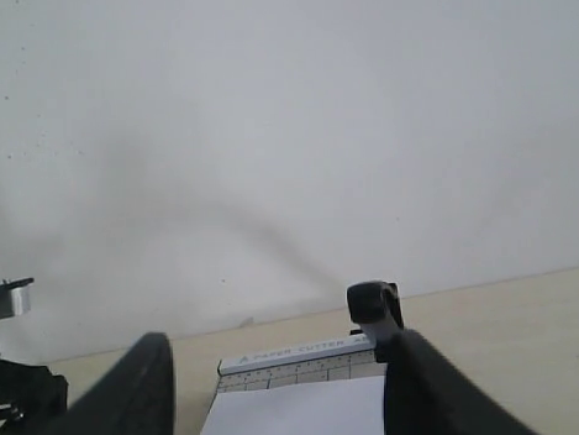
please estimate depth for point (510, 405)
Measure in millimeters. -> 519 millimeters
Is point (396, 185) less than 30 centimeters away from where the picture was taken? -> no
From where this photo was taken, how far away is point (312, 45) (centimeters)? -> 63.6 centimeters
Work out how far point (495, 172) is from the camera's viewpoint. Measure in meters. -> 0.668 meters
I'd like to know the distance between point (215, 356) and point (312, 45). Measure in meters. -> 0.377 meters
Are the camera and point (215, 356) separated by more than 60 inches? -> no
